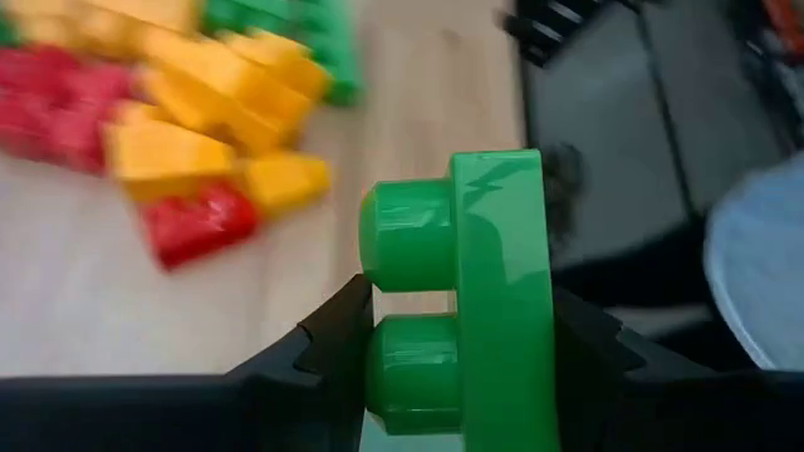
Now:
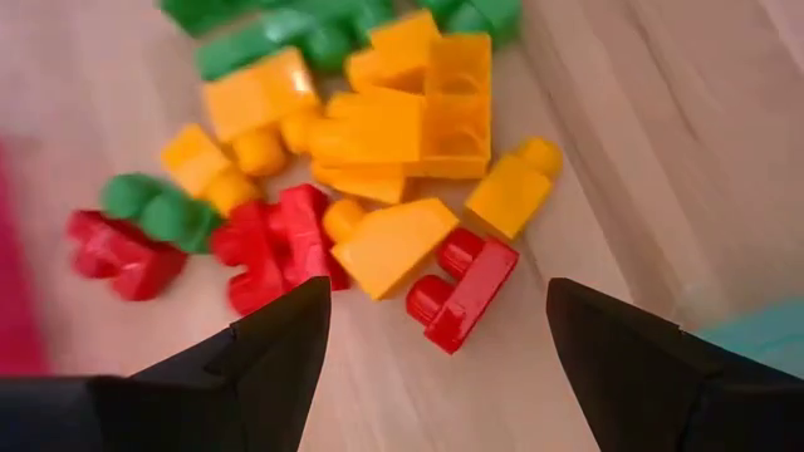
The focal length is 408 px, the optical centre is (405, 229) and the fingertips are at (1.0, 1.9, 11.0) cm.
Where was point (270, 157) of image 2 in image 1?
[114, 36]
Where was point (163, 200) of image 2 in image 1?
out of view
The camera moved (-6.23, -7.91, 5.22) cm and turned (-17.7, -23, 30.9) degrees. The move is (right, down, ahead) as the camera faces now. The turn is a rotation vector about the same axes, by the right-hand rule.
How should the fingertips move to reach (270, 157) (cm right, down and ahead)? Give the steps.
In image 1: (114, 36)
Lens distortion: small
Corrected for the turn = (114, 36) rotated by (17.7, 23, -30.9) degrees = (209, 59)
Disparity in y = 59 − 157 = -98 px
Pixels from centre = 59 − 229 = -170 px
Depth = (focal length × move down − pixels from centre × move ahead) ÷ disparity = (408 × (-7.91) − (-170) × 5.22) ÷ (-98) = (-3227.28 − (-887.4)) ÷ (-98) = -2339.88 ÷ (-98) = 23.9 cm
Right of the camera = (x − centre x) × depth ÷ focal length = (270 − 405) × 23.9 ÷ 408 = -7.9 cm
Down from the camera = (y − centre y) × depth ÷ focal length = (157 − 229) × 23.9 ÷ 408 = -4.2 cm
From the fingertips = (right, down, depth) − fingertips = (-7.9, -4.2, 23.9) − (1.0, 1.9, 11.0) = (-8.9, -6.1, 12.9) cm
Is that point where the fingertips would close? no
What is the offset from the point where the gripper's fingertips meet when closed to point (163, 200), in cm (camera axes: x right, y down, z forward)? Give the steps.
In image 1: out of view, so can't triangulate
Depth by eye ≈ 23.5 cm
Right of the camera = (x − centre x) × depth ÷ focal length = (163 − 405) × 23.5 ÷ 408 = -13.9 cm
Down from the camera = (y − centre y) × depth ÷ focal length = (200 − 229) × 23.5 ÷ 408 = -1.7 cm
From the fingertips = (right, down, depth) − fingertips = (-13.9, -1.7, 23.5) − (1.0, 1.9, 11.0) = (-14.9, -3.6, 12.5) cm
Is that point where the fingertips would close? no
